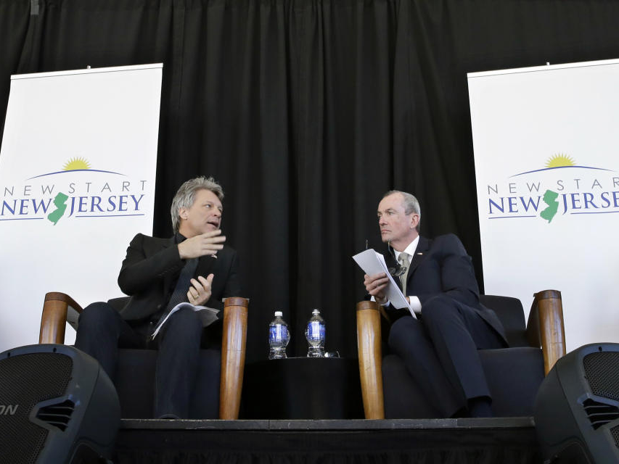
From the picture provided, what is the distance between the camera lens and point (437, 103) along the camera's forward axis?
405 centimetres

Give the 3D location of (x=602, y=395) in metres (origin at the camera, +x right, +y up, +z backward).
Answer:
(0.52, -0.29, -1.36)

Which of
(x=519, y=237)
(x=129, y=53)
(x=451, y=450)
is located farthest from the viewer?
(x=129, y=53)

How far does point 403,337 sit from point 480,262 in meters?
1.47

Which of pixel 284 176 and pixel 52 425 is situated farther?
pixel 284 176

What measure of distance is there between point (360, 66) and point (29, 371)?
301 cm

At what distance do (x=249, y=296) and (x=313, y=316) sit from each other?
729 mm

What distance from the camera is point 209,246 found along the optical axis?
2602mm

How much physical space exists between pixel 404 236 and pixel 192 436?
1554 mm

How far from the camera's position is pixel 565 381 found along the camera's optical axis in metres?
1.41

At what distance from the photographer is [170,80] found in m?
4.22

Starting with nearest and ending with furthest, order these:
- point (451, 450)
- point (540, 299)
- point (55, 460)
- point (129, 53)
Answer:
point (55, 460) → point (451, 450) → point (540, 299) → point (129, 53)

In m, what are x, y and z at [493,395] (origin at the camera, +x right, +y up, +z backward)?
(0.58, -0.51, -2.41)

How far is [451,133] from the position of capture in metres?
3.97

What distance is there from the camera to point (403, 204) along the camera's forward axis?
3050mm

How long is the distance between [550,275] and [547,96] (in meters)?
0.90

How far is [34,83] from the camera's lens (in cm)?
395

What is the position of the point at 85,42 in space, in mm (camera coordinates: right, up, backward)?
(-1268, 1073, -4331)

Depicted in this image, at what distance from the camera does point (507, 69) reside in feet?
12.7

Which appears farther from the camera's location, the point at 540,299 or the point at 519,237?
the point at 519,237

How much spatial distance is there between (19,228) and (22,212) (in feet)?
0.27

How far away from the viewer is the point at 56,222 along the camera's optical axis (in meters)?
3.66
